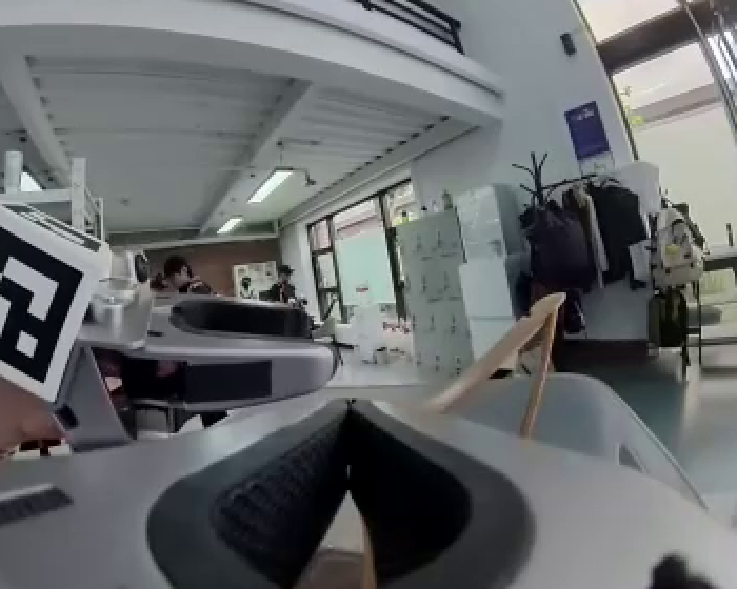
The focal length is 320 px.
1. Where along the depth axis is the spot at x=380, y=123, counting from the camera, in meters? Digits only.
3.03
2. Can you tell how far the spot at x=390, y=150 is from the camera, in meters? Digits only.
3.81
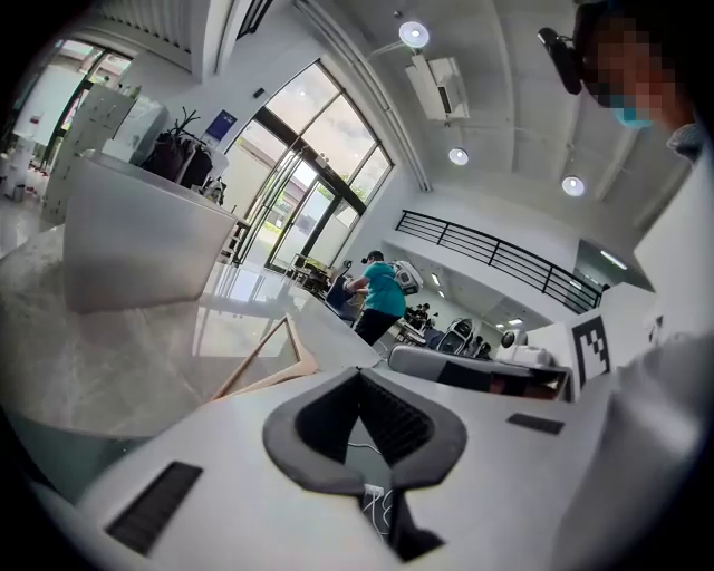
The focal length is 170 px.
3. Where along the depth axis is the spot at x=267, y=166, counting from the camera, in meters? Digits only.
2.60
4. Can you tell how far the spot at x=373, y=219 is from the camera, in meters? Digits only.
4.67
